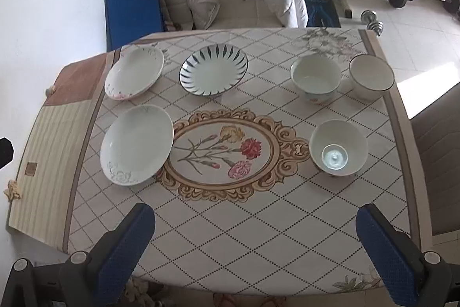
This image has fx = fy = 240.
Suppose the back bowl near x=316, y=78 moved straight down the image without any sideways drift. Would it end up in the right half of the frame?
yes
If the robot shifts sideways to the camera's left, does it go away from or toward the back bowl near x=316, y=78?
away from
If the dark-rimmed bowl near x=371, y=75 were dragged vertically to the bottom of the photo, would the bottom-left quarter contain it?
no
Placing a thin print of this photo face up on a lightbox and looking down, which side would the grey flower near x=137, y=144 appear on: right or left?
left
